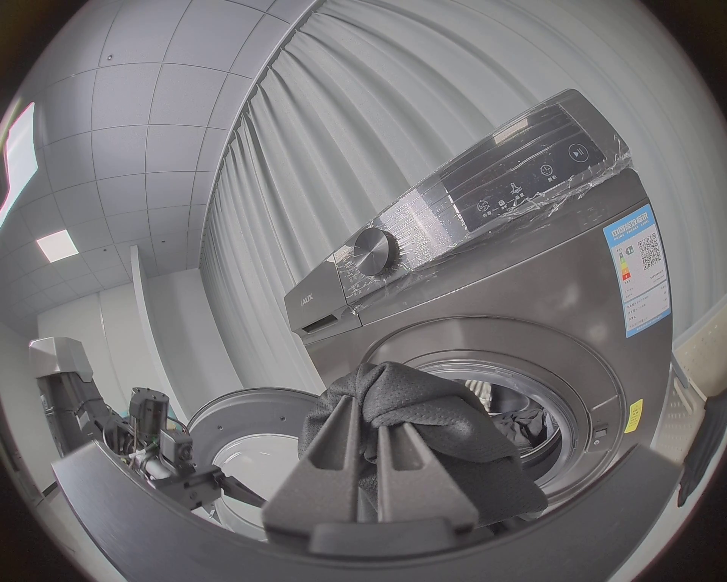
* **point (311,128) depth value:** 90.8 cm.
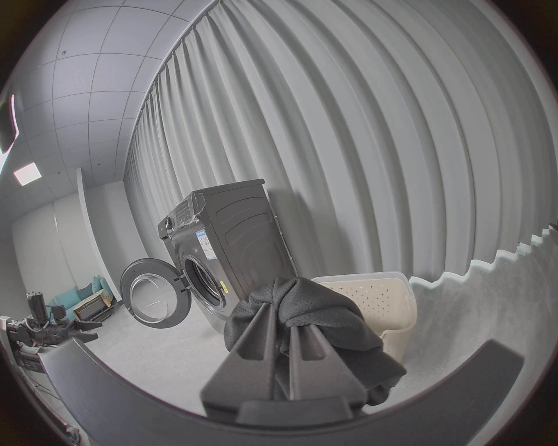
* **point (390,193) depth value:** 60.2 cm.
